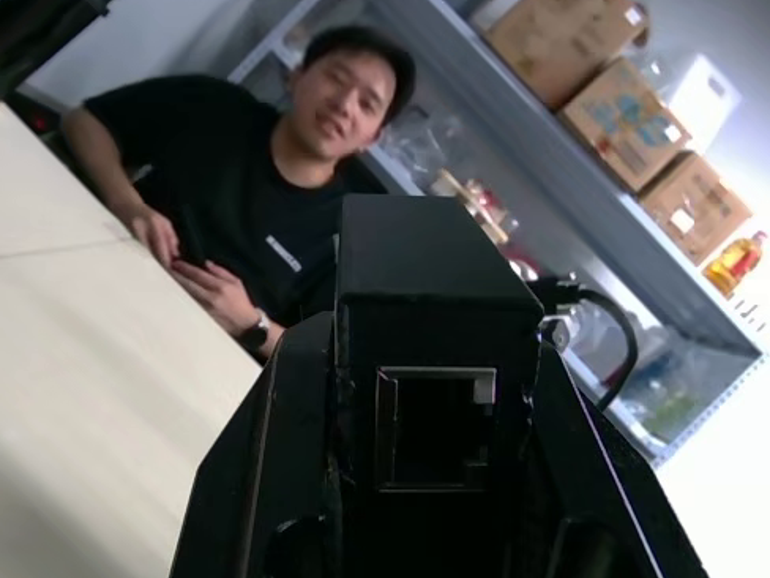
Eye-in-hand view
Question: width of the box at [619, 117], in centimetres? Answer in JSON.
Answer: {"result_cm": 25.1}

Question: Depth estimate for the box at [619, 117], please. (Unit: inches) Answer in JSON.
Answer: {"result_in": 53.8}

